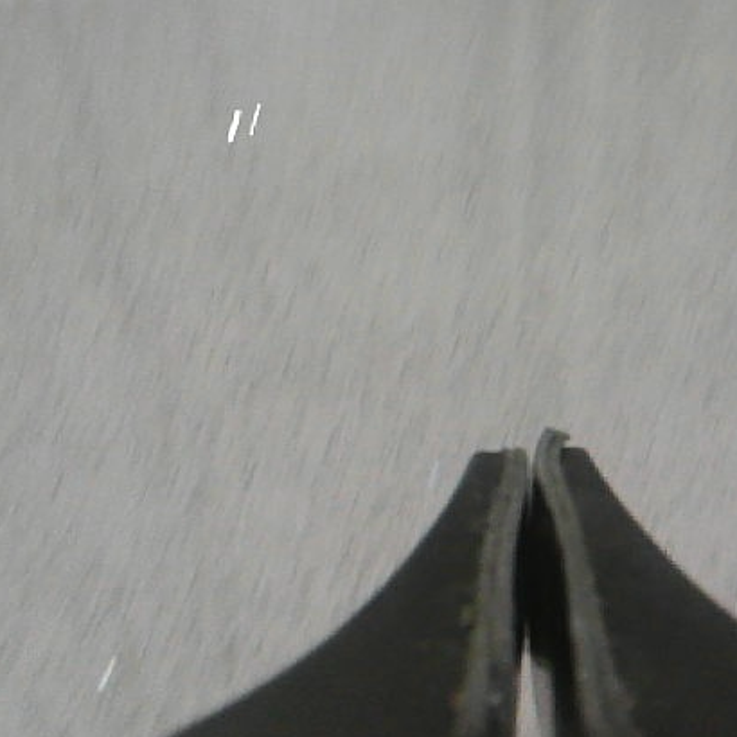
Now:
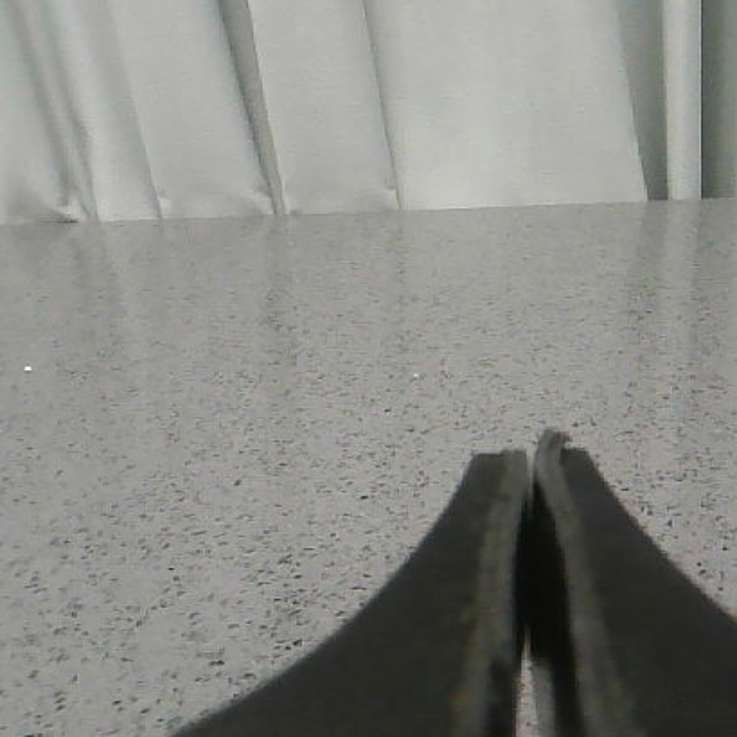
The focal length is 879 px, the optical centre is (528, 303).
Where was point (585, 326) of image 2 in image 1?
[411, 213]
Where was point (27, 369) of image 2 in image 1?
out of view
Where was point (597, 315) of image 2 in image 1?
[424, 193]
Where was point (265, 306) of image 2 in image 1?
[52, 189]
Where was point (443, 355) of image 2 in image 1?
[260, 268]
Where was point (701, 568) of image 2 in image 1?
hidden
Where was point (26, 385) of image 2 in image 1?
out of view
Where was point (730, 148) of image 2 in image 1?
out of view
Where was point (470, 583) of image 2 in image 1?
on the gripper
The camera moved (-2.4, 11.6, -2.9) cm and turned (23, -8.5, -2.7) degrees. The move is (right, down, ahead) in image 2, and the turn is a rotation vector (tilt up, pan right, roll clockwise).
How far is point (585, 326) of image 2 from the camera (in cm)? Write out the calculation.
Same point in image 1: (411, 213)
Lens distortion: small
Without the rotation = (411, 213) rotated by (-23, 8.5, 2.7) degrees = (538, 572)
Disparity in y = 572 - 326 = 246 px
Pixels from centre = 572 - 303 = 269 px
Depth = (focal length * move down - pixels from centre * move ahead) / disparity = (879 * 11.6 - 269 * (-2.9)) / 246 = (10196.4 - (-780.1)) / 246 = 10976.5 / 246 = 44.6 cm
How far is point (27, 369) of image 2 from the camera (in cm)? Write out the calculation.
Same point in image 1: out of view, so can't triangulate
Depth: about 41.5 cm
